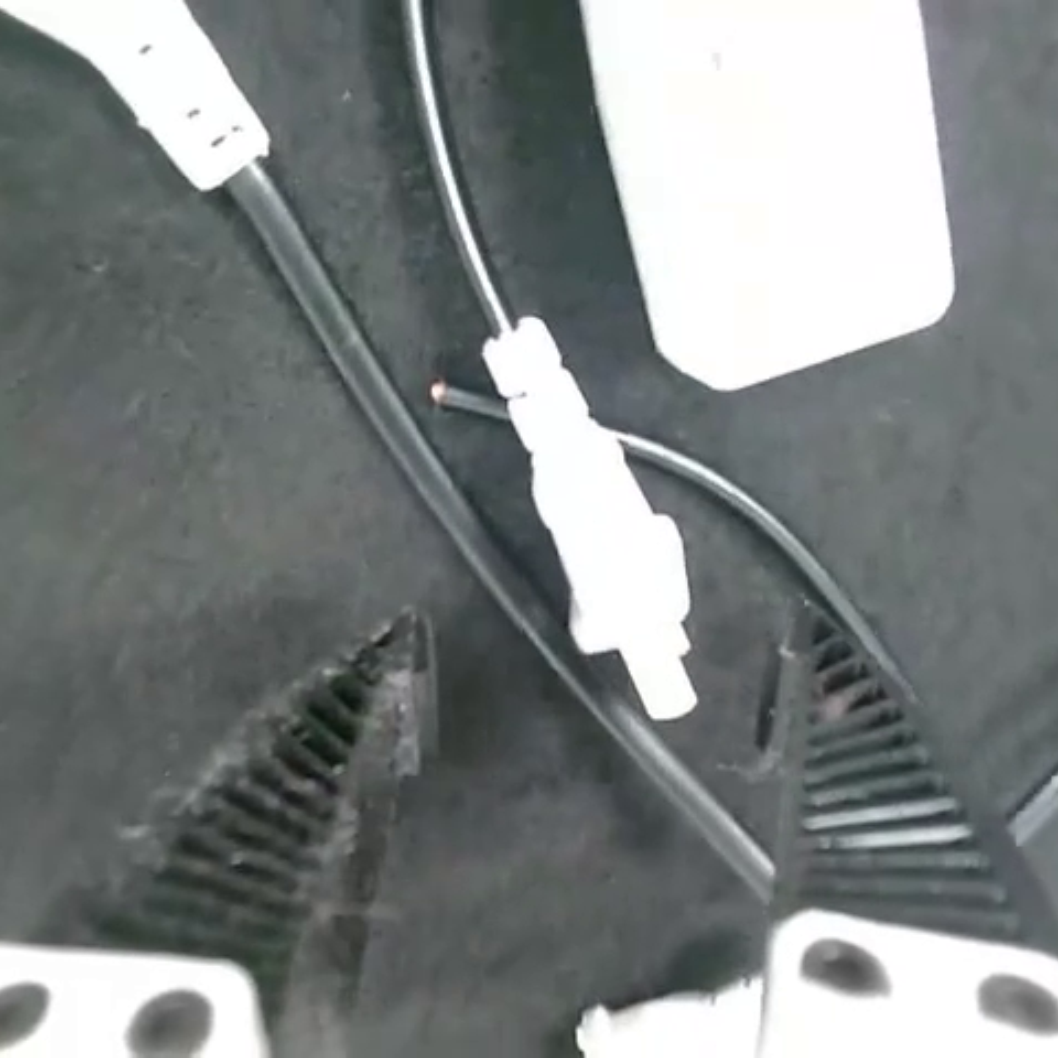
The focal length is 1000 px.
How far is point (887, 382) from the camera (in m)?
0.139
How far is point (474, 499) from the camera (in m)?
0.137
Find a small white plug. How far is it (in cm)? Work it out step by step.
Pixel: (596, 532)
Edges: (543, 323), (669, 720)
Size in pixels = sqrt((669 - 543)^2 + (720 - 323)^2) = 417 px
Physical size ≈ 5.5 cm
Depth = focal length * physical size / size in pixels = 1000 * 5.5 / 417 = 13.2 cm
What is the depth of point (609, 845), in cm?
16.8
